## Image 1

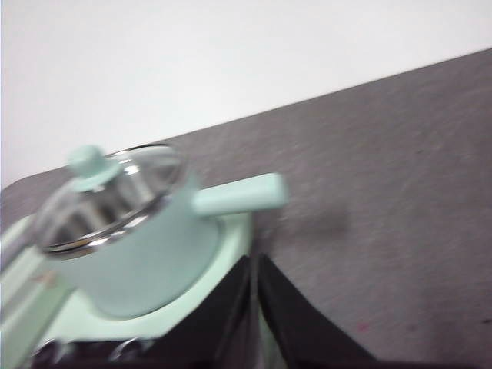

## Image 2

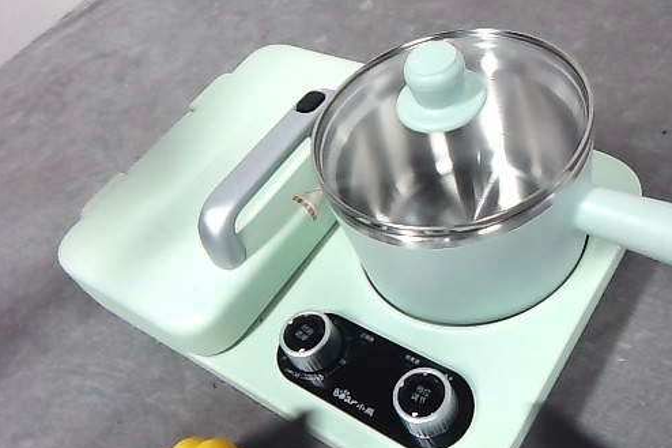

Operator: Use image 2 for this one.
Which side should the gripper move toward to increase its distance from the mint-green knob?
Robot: left
